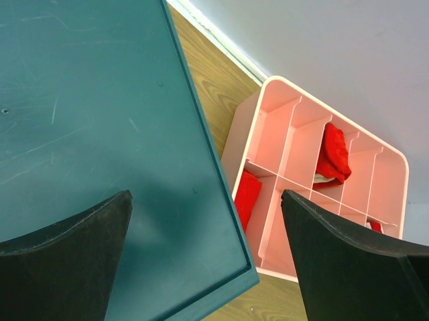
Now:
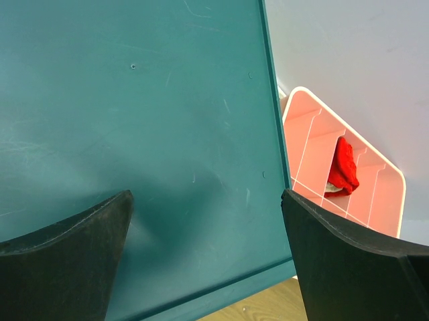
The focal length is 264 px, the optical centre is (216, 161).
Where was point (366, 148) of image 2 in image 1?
[359, 132]
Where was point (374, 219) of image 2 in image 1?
[373, 207]
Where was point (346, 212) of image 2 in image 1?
[340, 202]
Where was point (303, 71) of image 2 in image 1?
[282, 59]
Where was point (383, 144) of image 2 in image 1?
[377, 126]
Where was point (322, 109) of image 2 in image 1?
[302, 96]
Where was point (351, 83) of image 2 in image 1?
[333, 66]
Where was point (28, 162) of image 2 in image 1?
out of view
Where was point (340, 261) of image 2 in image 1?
on the gripper
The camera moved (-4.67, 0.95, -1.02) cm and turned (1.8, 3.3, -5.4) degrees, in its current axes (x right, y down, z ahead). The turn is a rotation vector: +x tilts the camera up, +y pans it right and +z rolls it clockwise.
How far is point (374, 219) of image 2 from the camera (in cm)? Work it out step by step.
Match in image 1: (373, 207)
Lens distortion: small
Corrected for the turn = (373, 207) rotated by (-1.8, -3.3, 5.4) degrees = (349, 228)
Shift in x = 349 - 374 = -25 px
Pixels from centre = 349 - 216 = 133 px
Depth = (focal length * move right - pixels from centre * move ahead) / shift = (264 * (-4.67) - 133 * (-1.02)) / (-25) = (-1232.88 - (-135.66)) / (-25) = -1097.22 / (-25) = 43.9 cm
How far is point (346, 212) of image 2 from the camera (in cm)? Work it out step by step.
Match in image 1: (340, 202)
Lens distortion: small
Corrected for the turn = (340, 202) rotated by (-1.8, -3.3, 5.4) degrees = (318, 220)
Shift in x = 318 - 346 = -28 px
Pixels from centre = 318 - 216 = 102 px
Depth = (focal length * move right - pixels from centre * move ahead) / shift = (264 * (-4.67) - 102 * (-1.02)) / (-28) = (-1232.88 - (-104.04)) / (-28) = -1128.84 / (-28) = 40.3 cm
